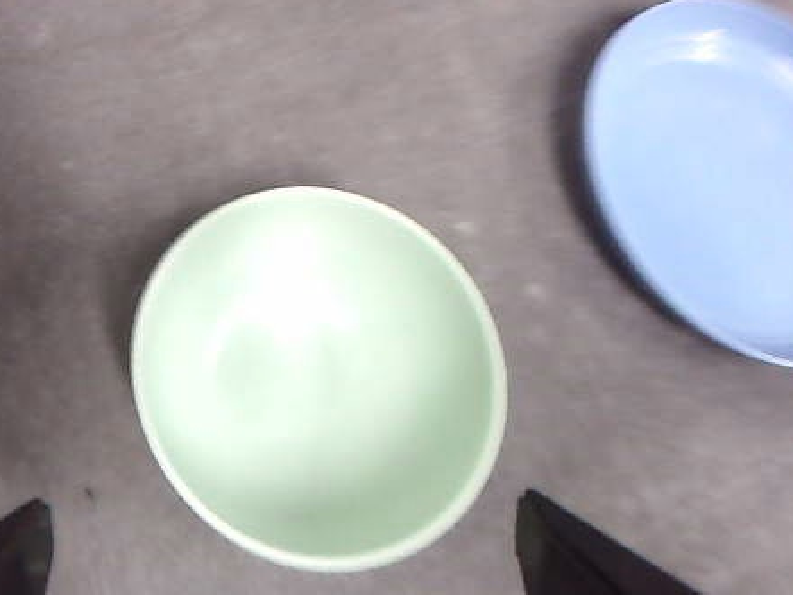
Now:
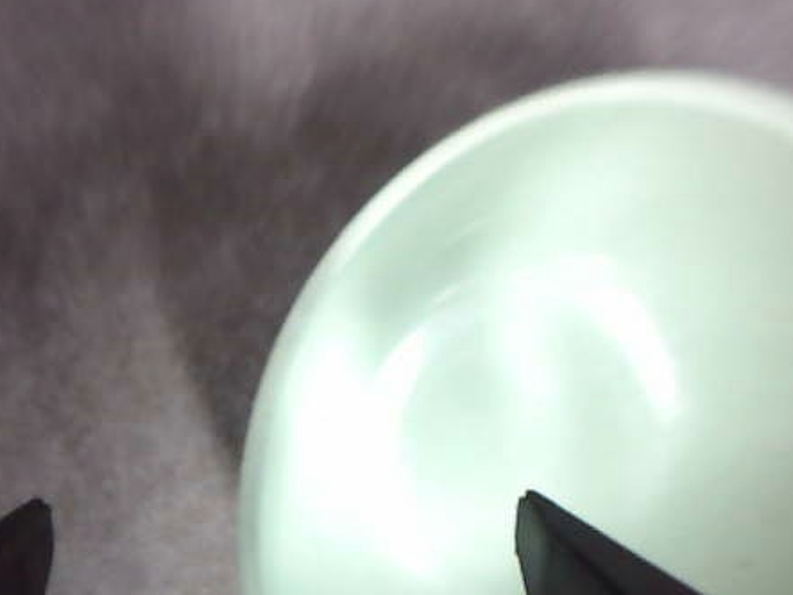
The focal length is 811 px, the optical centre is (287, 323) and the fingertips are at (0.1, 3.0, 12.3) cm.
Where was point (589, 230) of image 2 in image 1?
[309, 268]
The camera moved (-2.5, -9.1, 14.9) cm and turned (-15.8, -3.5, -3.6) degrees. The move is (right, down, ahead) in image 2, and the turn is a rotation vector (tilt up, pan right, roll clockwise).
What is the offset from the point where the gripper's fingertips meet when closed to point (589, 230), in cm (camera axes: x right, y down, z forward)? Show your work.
In image 1: (309, 268)
Lens distortion: small
With the camera's turn undone = (309, 268) rotated by (15.8, 3.5, 3.6) degrees = (373, 36)
Parallax in x = 373 − 589 = -216 px
Pixels from centre = 373 − 287 = 86 px
Depth = (focal length × move right − pixels from centre × move ahead) ÷ parallax = (811 × (-2.5) − 86 × 14.9) ÷ (-216) = (-2027.5 − 1281.4) ÷ (-216) = -3308.9 ÷ (-216) = 15.3 cm
Right of the camera = (x − centre x) × depth ÷ focal length = (589 − 287) × 15.3 ÷ 811 = 5.7 cm
Down from the camera = (y − centre y) × depth ÷ focal length = (230 − 323) × 15.3 ÷ 811 = -1.8 cm
Offset = (right, down, depth) − fingertips = (5.7, -1.8, 15.3) − (0.1, 3.0, 12.3) = (5.6, -4.8, 3.0) cm
Between the fingers? no
